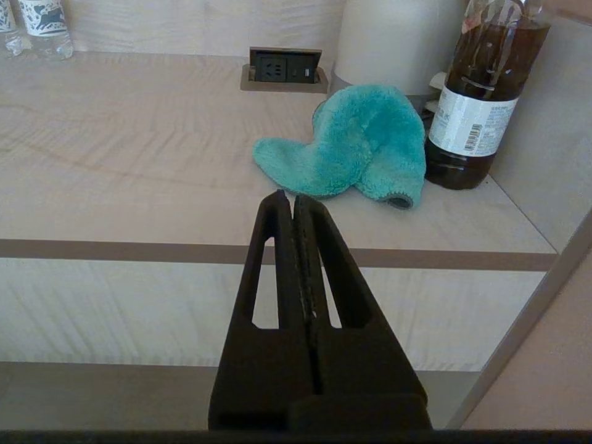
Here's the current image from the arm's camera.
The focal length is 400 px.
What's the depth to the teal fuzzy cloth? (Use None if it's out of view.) The depth of the teal fuzzy cloth is 355 millimeters.
